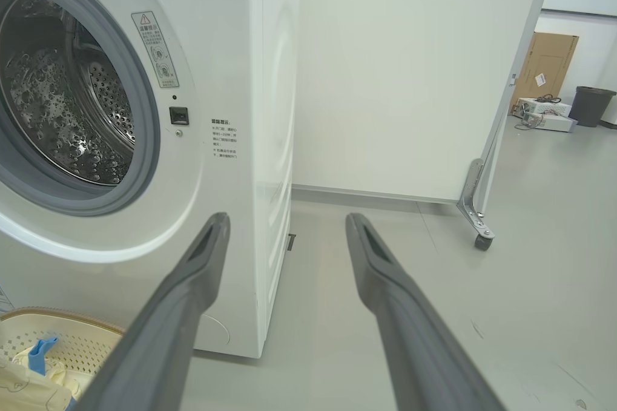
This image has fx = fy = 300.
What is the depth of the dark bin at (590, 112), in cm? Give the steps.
True size ≈ 27.0 cm
Opposite edges: (586, 126), (597, 88)
Size in pixels = √((597 − 586)² + (126 − 88)²) = 40 px
Depth = focal length × true size / size in pixels = 300 × 27.0 / 40 = 202.5 cm
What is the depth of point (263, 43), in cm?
31.2
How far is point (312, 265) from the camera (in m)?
0.814
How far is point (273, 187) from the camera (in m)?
0.483
